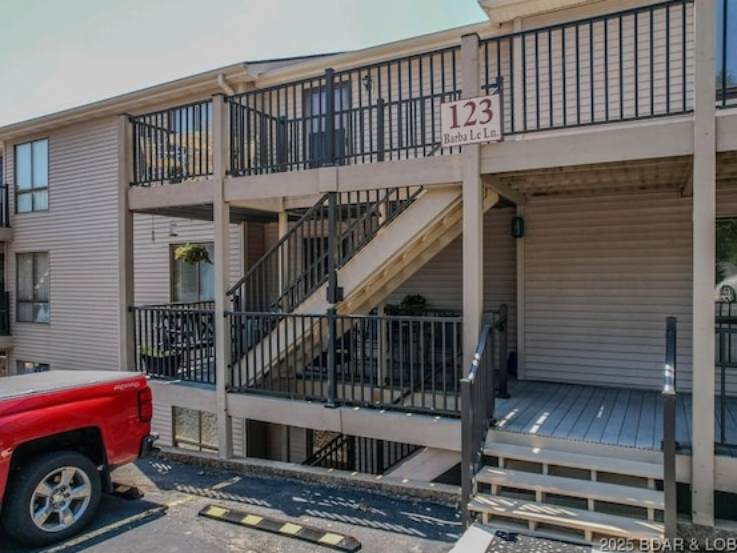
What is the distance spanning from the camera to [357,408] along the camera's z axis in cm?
559

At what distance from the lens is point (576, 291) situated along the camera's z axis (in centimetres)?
715

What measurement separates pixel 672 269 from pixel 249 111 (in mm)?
5965

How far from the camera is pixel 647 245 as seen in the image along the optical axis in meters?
6.71

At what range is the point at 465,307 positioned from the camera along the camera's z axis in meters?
4.95

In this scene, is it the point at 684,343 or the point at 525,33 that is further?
the point at 684,343

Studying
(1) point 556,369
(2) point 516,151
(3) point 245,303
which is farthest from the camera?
(3) point 245,303

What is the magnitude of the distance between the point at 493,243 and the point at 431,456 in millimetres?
3787

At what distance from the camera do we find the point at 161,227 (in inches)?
440

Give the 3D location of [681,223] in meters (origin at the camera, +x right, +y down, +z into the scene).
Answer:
(4.08, -0.69, 6.52)

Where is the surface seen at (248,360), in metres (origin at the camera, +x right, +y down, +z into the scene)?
(-1.57, 1.10, 6.48)

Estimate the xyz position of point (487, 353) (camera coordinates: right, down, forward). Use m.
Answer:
(1.14, 0.75, 4.81)

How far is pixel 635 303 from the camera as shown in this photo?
6792 mm

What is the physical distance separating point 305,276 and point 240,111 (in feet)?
7.79

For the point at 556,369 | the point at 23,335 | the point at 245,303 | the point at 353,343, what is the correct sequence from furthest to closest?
1. the point at 23,335
2. the point at 245,303
3. the point at 556,369
4. the point at 353,343

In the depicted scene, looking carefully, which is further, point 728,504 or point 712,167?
point 728,504

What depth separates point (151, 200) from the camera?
699cm

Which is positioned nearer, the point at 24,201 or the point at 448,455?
the point at 448,455

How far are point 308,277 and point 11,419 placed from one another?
3.51m

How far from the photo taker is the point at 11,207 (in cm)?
1387

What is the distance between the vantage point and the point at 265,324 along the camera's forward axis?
732 centimetres

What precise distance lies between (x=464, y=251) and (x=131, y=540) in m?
3.93

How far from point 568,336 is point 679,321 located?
1.38 metres
